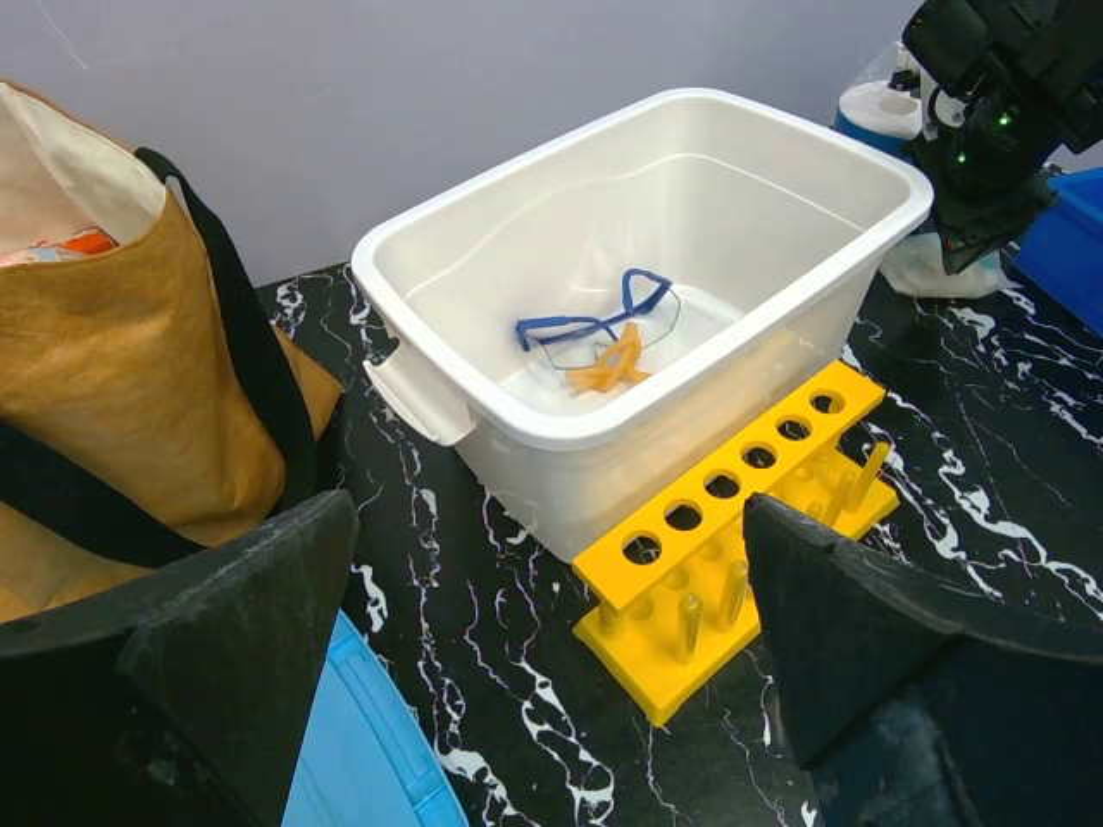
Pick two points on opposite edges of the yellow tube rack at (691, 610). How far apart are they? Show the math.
Actual span ≈ 24.4 cm
Opposite edges: (600, 659), (883, 395)
Span in the image = sqrt((883 - 600)^2 + (659 - 395)^2) = 387 px
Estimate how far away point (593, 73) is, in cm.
67.4
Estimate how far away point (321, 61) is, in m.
0.574
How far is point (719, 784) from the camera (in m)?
0.369
